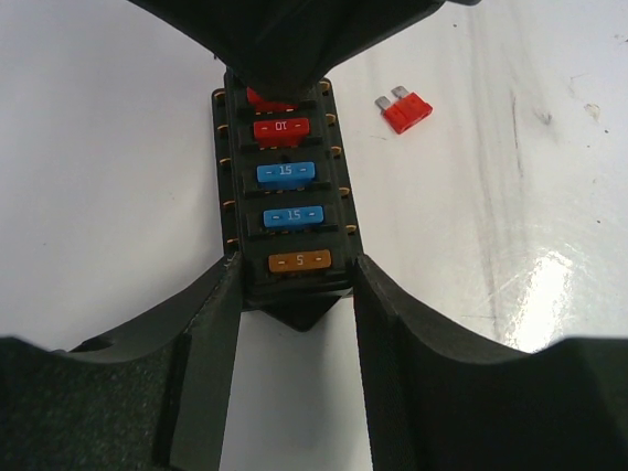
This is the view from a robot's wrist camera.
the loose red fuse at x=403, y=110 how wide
2 centimetres
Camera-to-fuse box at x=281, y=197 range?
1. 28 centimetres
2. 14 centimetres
2
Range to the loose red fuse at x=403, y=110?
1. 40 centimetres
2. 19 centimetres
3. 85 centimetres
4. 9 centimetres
2
